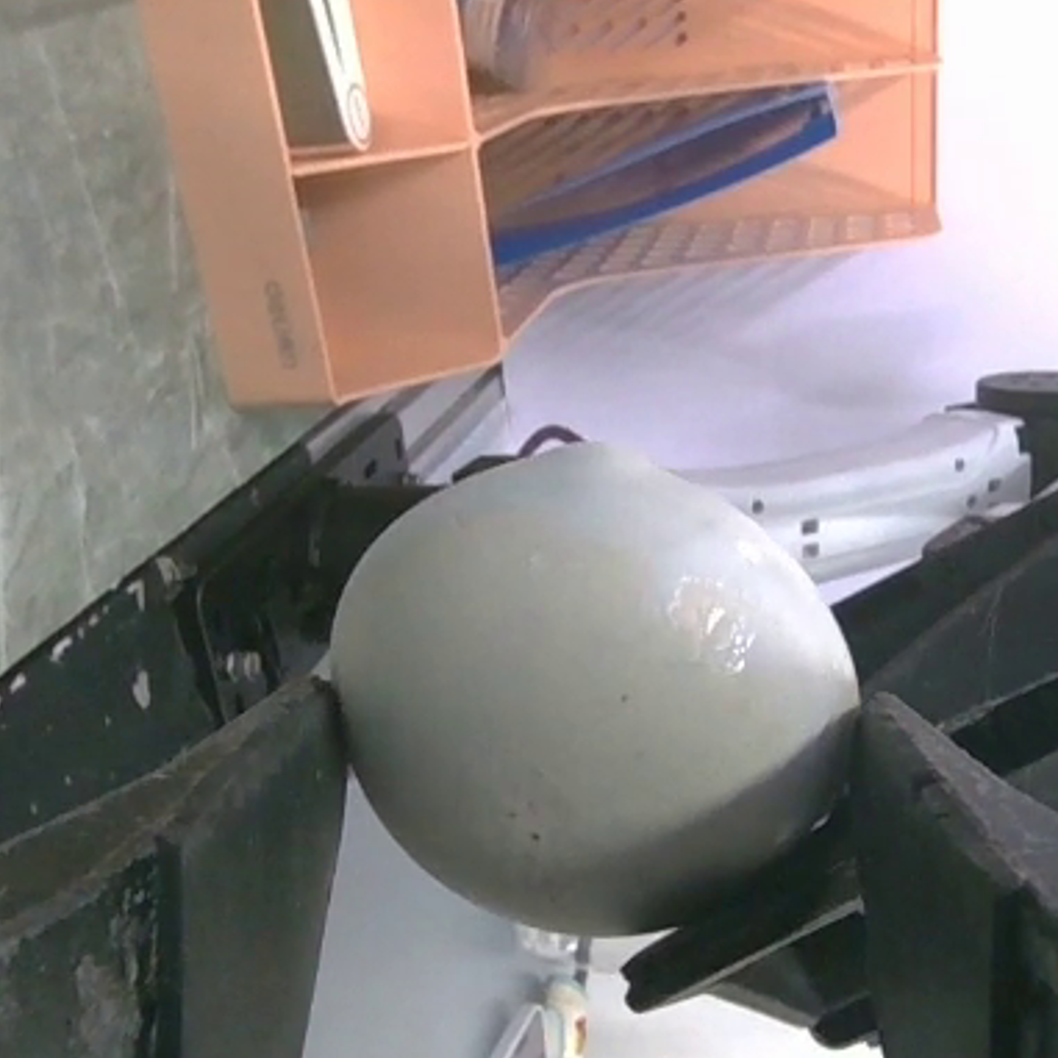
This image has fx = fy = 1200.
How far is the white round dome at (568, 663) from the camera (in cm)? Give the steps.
Physical size: about 5.6 cm
Edge pixels: (440, 496), (737, 884)
Apparent size = sqrt((737 - 440)^2 + (884 - 496)^2) = 489 px
Depth = focal length * physical size / apparent size = 1200 * 5.6 / 489 = 13.7 cm
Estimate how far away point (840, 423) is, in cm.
74.3
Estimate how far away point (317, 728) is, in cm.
13.1
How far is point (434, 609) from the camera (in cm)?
13.4
